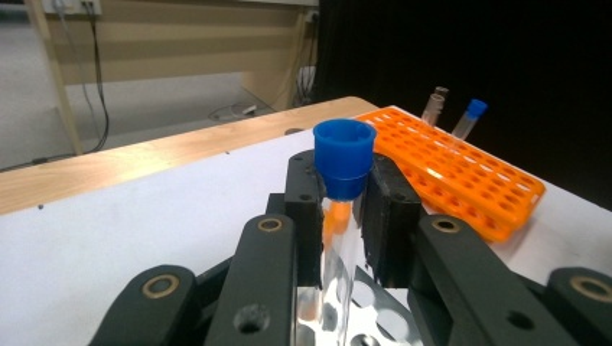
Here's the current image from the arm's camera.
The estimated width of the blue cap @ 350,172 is 1.7 centimeters.
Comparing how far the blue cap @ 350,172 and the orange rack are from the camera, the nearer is the blue cap.
